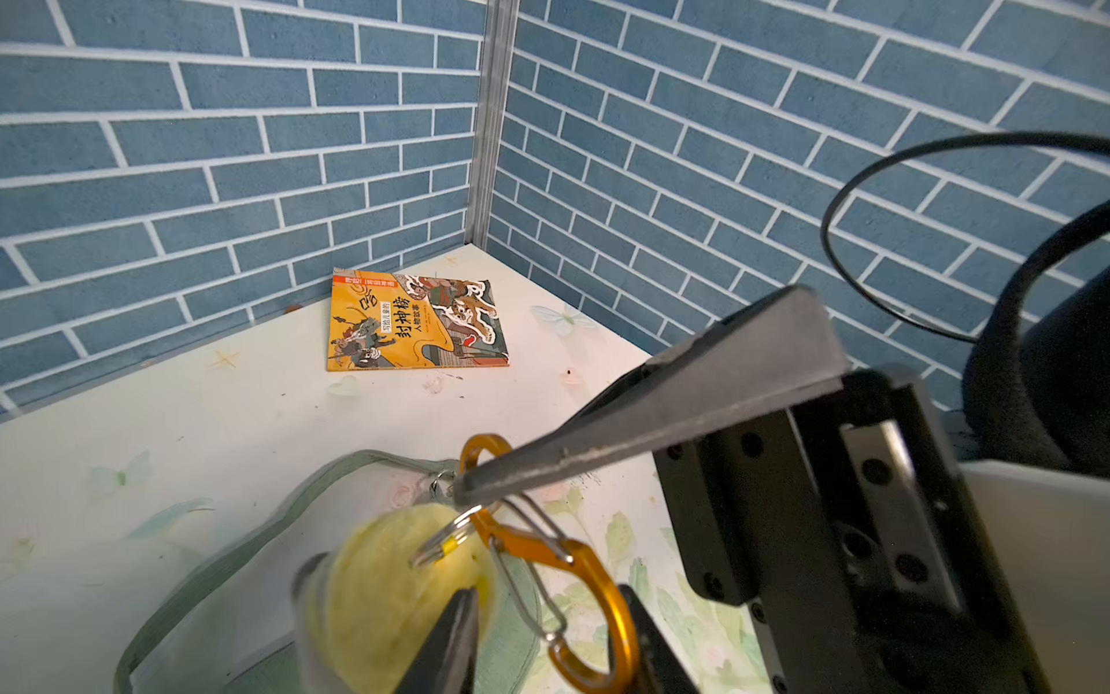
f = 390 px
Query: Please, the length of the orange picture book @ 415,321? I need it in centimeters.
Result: It measures roughly 22.5 centimeters.
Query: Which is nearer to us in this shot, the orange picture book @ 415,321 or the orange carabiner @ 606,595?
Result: The orange carabiner, by the look of it.
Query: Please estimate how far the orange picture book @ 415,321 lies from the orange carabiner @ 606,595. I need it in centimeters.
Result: 51.0 centimeters
